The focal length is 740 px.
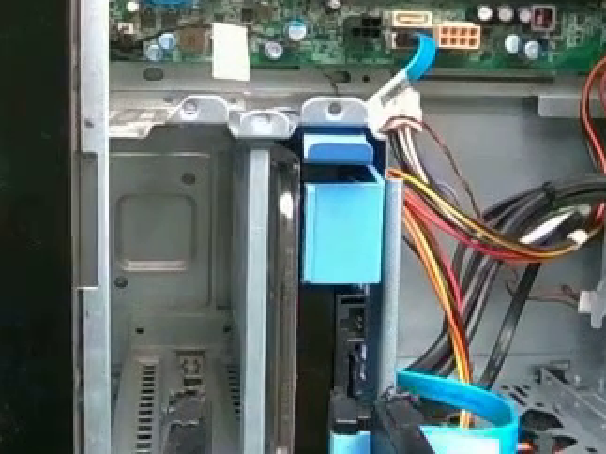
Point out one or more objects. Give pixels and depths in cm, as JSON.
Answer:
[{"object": "disk", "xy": [316, 353], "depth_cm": 20.4}]

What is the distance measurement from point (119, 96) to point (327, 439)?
184mm

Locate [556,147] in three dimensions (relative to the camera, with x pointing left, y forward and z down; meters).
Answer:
(-0.122, 0.367, -0.039)

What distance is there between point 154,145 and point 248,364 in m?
0.16

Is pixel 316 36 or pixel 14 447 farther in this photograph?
pixel 316 36

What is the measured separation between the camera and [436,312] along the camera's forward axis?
37.2 cm

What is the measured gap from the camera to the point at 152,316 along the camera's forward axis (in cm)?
34.9

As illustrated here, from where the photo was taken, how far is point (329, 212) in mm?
193

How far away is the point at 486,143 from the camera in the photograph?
0.36m

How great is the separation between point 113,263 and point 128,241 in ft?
0.04

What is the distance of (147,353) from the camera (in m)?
0.35

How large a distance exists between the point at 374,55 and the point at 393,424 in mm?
216

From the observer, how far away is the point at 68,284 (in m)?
0.17

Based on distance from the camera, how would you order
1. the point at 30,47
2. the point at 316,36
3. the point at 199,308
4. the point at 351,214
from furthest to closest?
the point at 199,308 → the point at 316,36 → the point at 351,214 → the point at 30,47

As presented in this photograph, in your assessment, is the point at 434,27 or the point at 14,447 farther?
the point at 434,27

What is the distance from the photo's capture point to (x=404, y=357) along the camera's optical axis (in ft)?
1.23

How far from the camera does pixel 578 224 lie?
323 millimetres

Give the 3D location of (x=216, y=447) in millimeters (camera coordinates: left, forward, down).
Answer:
(30, 262, 75)
